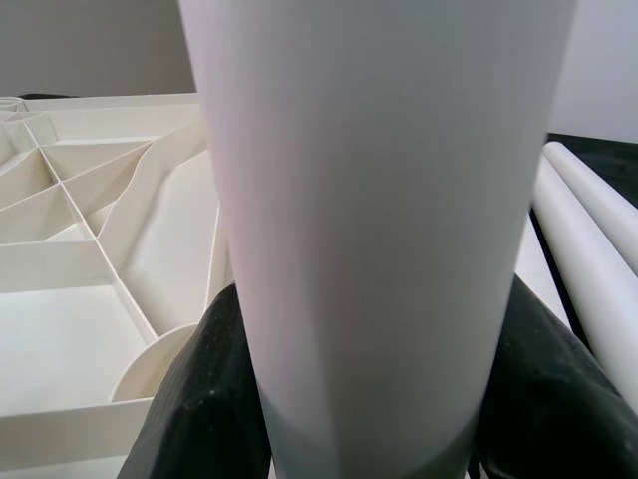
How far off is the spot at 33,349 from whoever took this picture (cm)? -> 16.9 cm.
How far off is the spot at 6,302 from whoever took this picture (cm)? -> 19.3 cm.
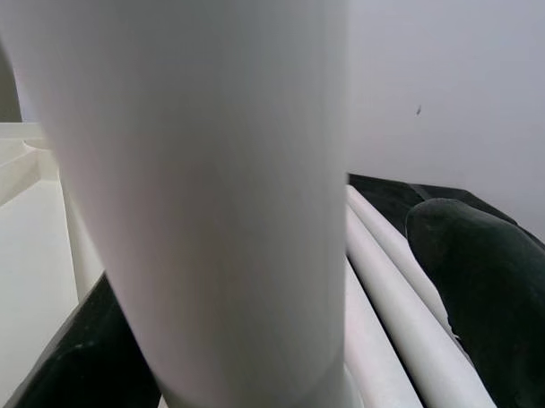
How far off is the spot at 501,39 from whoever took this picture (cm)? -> 44.3 cm.
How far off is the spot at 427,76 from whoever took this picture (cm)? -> 45.9 cm.
